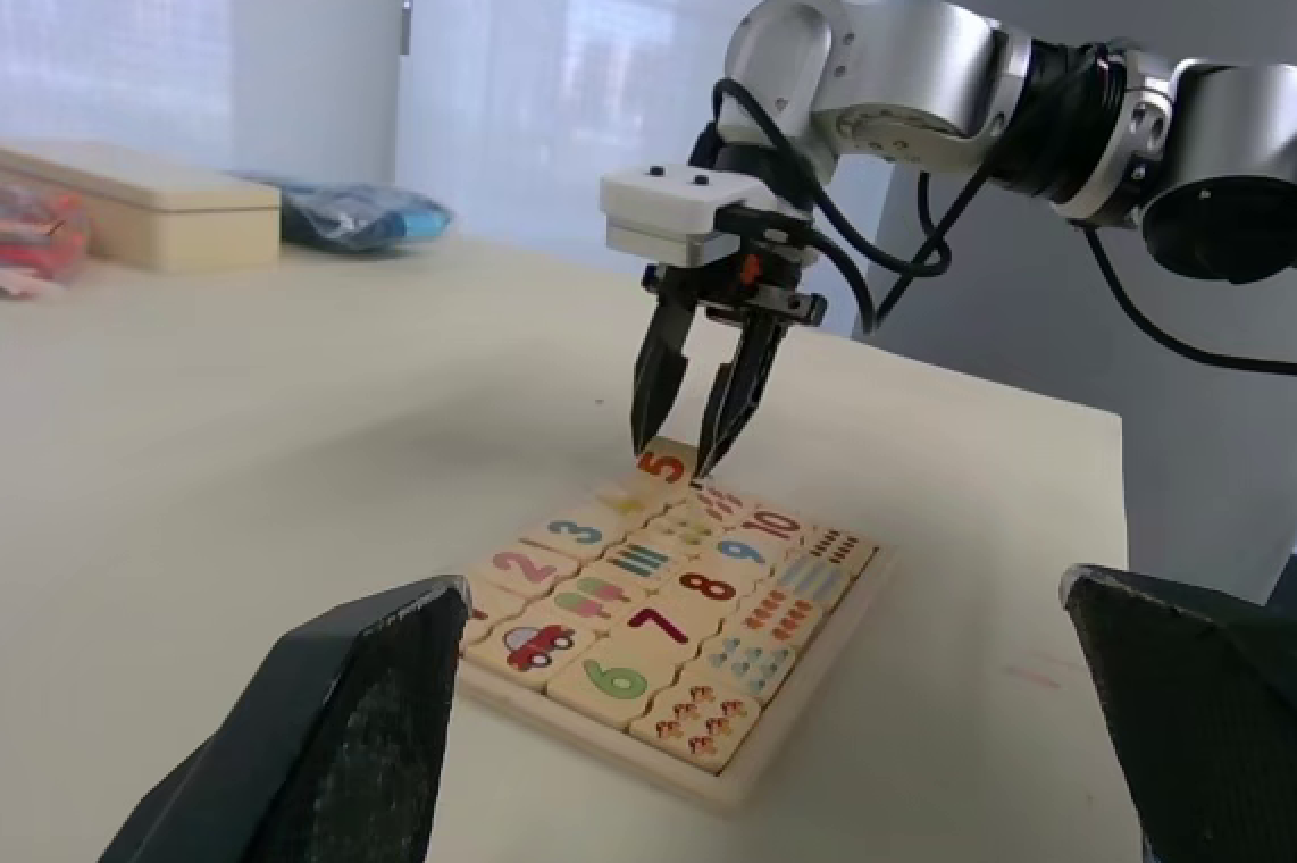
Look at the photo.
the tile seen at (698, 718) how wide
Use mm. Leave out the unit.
27

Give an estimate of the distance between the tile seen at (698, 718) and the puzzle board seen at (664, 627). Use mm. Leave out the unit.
46

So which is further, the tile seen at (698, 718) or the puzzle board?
puzzle board

